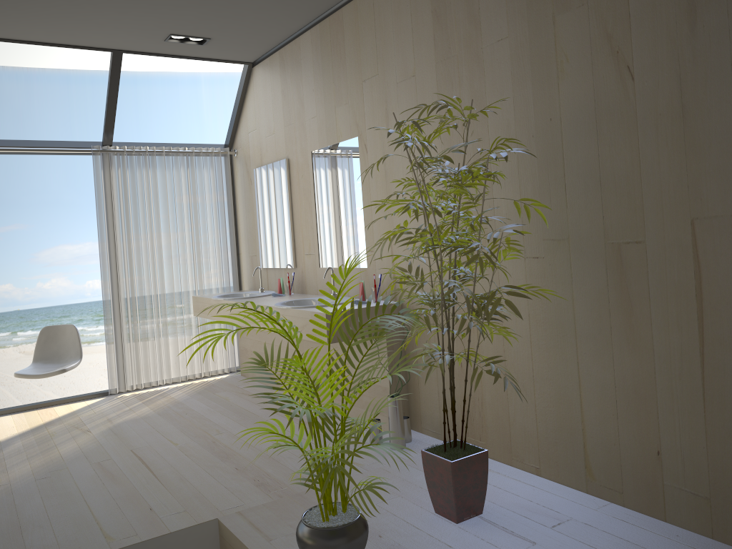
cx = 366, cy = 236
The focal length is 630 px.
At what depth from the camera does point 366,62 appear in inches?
158

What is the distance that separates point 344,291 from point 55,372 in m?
2.15

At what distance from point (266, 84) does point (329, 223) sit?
149 cm

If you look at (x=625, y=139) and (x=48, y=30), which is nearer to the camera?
(x=625, y=139)

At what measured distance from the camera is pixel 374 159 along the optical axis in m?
3.99

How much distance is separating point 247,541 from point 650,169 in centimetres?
215

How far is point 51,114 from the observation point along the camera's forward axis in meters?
14.4

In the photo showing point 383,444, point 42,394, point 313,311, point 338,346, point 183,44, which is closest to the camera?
point 383,444

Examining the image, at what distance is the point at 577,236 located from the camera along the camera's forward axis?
2.73m

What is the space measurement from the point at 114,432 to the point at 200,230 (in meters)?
2.06

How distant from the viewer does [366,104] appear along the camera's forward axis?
13.2 ft

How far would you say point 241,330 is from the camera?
572 cm

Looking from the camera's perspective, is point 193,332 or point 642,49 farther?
point 193,332

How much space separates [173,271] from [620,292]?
13.4 ft

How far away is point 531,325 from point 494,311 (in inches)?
27.4

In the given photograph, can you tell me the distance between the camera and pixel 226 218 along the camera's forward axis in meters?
5.89

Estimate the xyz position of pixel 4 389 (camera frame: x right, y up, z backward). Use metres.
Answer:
(-7.89, -3.33, -13.81)

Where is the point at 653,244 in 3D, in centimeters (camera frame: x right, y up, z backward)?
(110, -3, -243)

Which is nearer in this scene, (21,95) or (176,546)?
(176,546)

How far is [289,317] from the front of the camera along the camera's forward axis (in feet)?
13.0

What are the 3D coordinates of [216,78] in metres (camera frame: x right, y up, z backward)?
(-3.69, 3.90, -15.68)

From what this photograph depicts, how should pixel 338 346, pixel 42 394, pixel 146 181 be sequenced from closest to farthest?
1. pixel 338 346
2. pixel 146 181
3. pixel 42 394

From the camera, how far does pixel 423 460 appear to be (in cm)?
268
